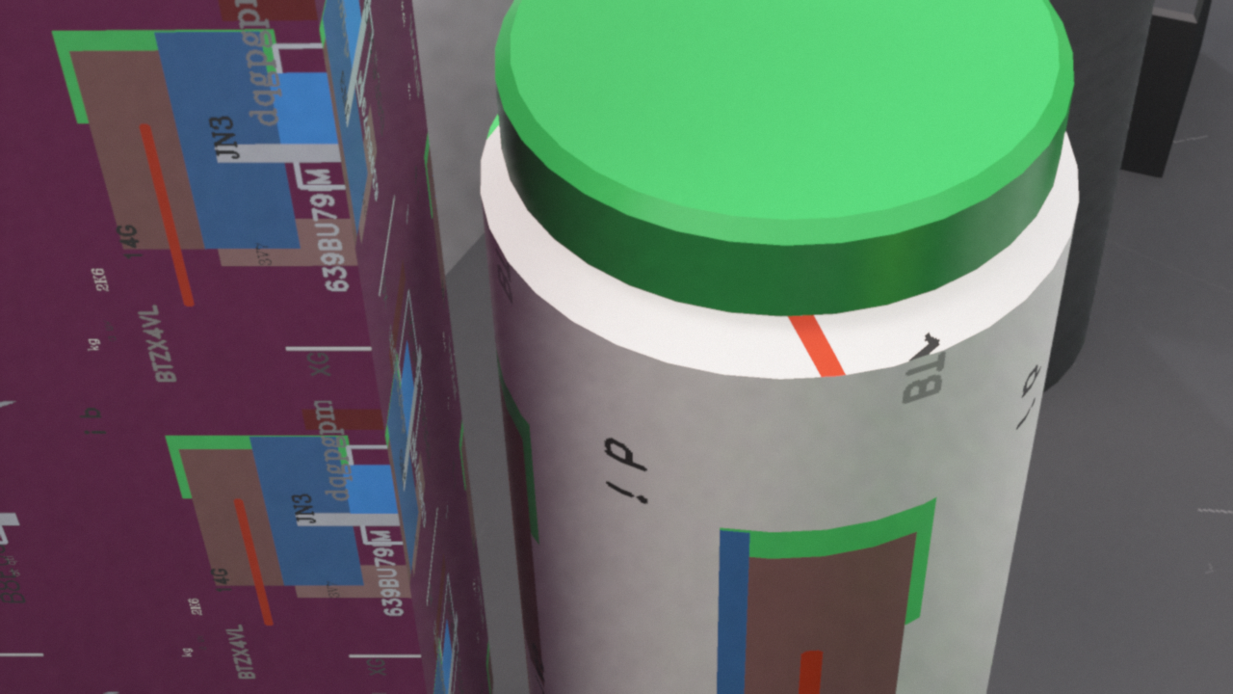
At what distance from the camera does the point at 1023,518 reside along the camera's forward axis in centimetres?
38.0

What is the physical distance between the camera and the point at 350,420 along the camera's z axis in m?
0.23

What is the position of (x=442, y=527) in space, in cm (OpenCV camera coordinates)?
(-2.5, 2.6, 28.0)

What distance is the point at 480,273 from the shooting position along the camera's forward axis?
432 millimetres

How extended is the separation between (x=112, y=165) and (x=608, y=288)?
6.2 centimetres

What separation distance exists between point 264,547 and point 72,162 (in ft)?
0.20

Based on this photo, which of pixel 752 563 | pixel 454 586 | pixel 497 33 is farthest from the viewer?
pixel 497 33

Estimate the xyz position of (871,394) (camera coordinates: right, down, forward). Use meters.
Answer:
(0.030, 0.006, 0.232)

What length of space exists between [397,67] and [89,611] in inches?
3.15

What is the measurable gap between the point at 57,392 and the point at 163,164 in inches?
1.50

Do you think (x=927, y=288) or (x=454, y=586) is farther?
(x=454, y=586)

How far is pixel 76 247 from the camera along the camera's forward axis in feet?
0.68

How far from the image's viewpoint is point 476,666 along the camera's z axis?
32.6 centimetres

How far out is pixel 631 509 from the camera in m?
0.25

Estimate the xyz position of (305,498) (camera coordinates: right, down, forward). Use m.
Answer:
(-0.037, 0.018, 0.235)

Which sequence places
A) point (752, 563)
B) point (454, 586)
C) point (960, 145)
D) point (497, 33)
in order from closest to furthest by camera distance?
1. point (960, 145)
2. point (752, 563)
3. point (454, 586)
4. point (497, 33)

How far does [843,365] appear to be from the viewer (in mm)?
228

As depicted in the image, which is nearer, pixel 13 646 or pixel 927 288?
pixel 927 288

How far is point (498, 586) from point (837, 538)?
133 mm

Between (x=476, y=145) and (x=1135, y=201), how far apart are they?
148 mm

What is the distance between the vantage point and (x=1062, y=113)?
9.12 inches

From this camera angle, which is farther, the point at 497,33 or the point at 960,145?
the point at 497,33

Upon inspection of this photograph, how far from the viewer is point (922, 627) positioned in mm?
272
